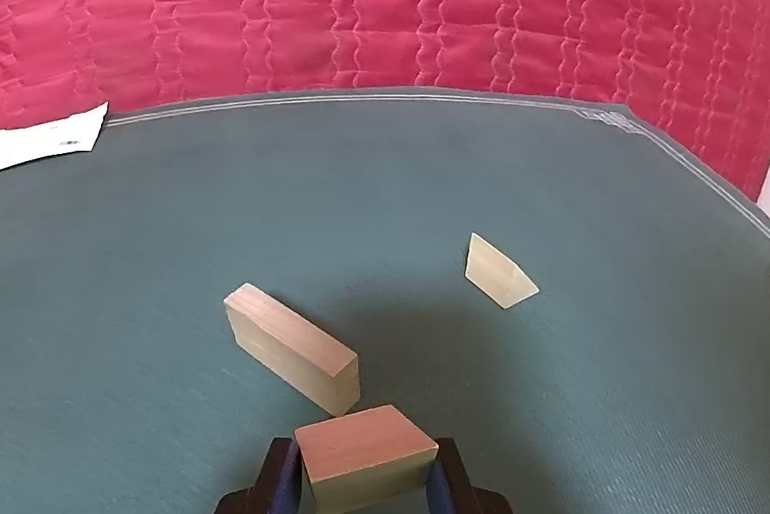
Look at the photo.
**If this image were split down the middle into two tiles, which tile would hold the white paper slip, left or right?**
left

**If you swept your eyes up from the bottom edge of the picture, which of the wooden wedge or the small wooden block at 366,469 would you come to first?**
the small wooden block

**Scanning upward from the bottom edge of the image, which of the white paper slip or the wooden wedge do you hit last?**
the white paper slip

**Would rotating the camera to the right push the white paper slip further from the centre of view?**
yes

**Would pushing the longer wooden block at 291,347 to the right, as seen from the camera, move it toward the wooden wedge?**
yes

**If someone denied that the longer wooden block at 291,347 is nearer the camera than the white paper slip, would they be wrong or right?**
wrong

